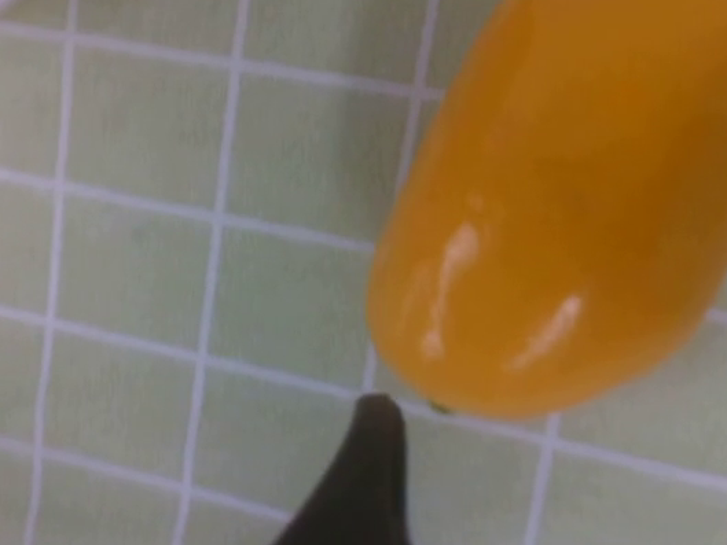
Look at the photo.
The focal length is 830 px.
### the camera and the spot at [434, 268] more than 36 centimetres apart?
no

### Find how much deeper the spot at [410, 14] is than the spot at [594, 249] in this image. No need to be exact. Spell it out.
six centimetres

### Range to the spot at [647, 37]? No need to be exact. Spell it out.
sixteen centimetres

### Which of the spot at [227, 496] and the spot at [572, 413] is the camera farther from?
the spot at [227, 496]

